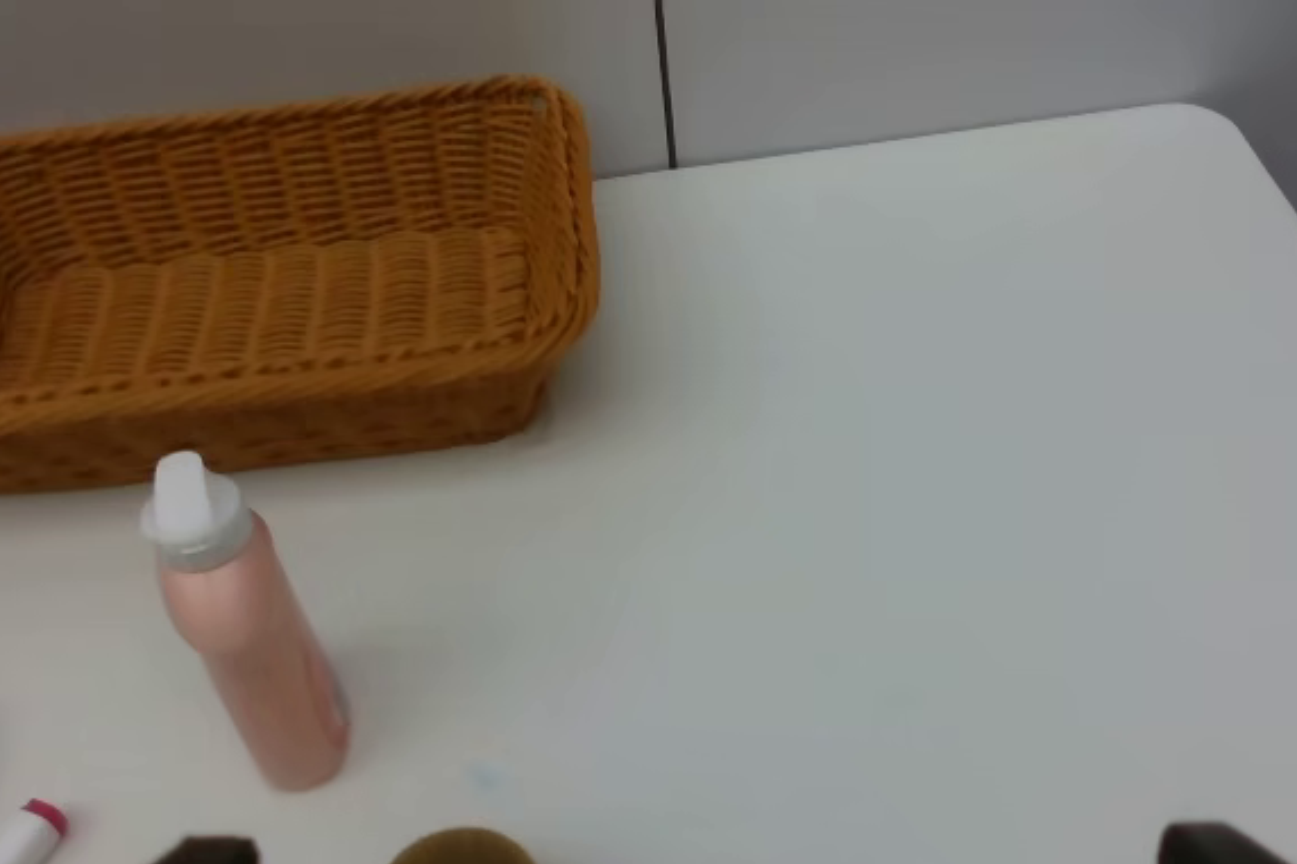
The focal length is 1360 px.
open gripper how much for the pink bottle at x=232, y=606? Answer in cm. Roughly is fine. 3
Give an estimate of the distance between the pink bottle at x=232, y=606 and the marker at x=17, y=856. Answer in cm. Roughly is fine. 12
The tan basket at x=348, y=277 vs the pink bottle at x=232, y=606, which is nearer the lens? pink bottle
